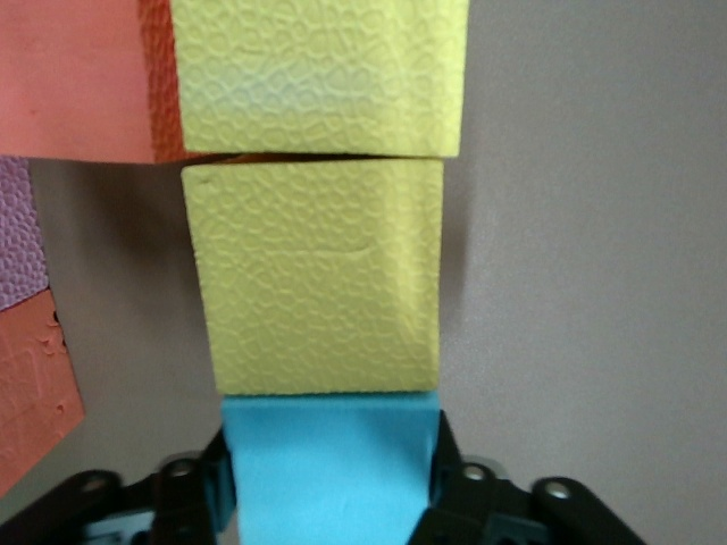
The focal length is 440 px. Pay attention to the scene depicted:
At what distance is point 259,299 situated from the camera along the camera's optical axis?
11.0 cm

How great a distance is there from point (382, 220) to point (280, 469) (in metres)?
0.078

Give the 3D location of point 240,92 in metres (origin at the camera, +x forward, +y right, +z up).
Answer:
(0.090, -0.026, 0.038)

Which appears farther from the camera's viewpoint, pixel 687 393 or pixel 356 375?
pixel 687 393

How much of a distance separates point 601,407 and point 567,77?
0.432 ft

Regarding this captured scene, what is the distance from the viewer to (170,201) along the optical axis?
162 millimetres

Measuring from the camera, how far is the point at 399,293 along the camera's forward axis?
0.354 ft

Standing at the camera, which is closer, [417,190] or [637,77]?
[417,190]

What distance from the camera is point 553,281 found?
167 millimetres

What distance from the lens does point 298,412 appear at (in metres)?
0.120

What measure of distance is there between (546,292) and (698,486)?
122mm

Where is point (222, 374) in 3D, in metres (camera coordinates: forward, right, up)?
(0.118, -0.039, -0.026)

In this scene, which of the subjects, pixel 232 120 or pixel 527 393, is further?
pixel 527 393

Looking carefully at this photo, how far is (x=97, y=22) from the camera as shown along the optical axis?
3.58 inches

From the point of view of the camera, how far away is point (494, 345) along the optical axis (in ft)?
0.580

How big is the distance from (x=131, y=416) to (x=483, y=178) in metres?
0.178

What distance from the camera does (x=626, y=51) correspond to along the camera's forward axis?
142mm
